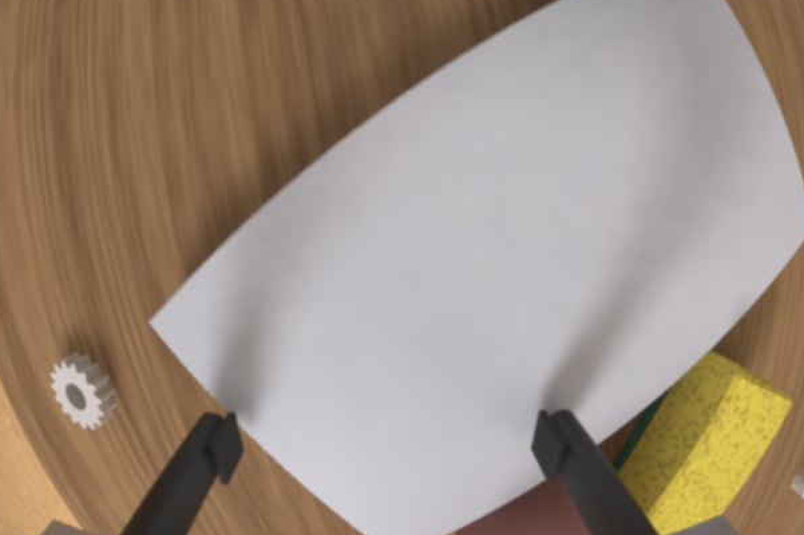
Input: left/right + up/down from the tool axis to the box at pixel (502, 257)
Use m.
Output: 0.030 m right; 0.052 m up
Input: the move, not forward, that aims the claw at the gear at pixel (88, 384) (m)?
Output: 0.123 m left; 0.000 m up
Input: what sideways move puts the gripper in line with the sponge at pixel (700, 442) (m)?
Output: 0.112 m right
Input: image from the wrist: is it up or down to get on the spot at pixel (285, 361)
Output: up
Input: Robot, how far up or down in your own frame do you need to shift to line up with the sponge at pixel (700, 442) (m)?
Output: 0.008 m down
